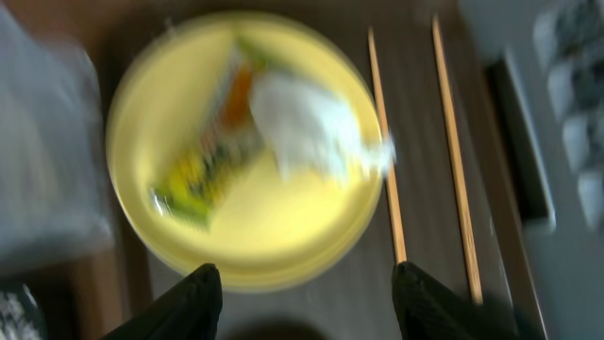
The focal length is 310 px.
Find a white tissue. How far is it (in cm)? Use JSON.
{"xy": [305, 119], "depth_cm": 20.6}
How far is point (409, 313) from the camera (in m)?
0.07
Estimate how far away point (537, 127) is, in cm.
23.5
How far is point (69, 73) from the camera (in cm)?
20.5
